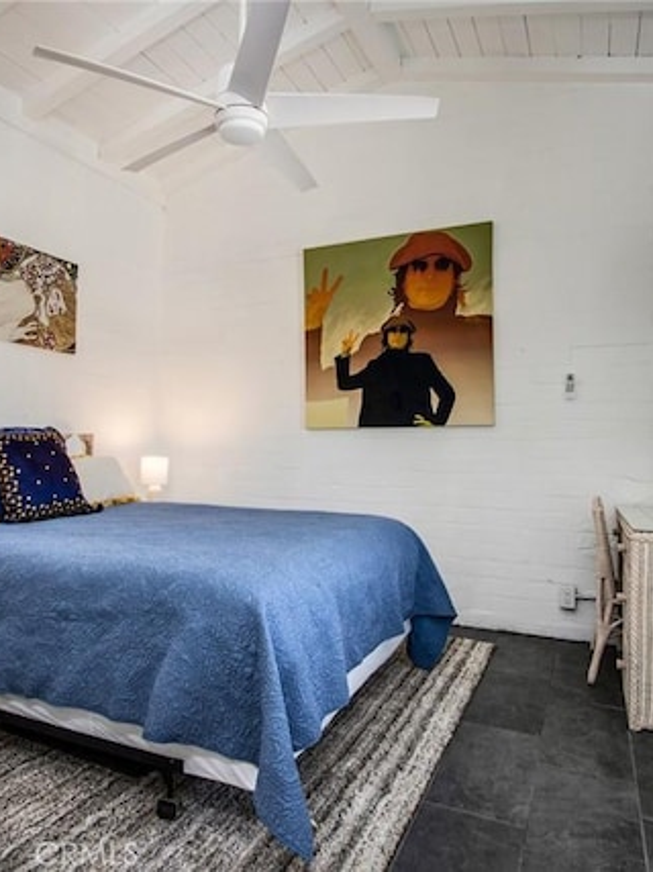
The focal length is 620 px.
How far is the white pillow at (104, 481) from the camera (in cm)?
353.8
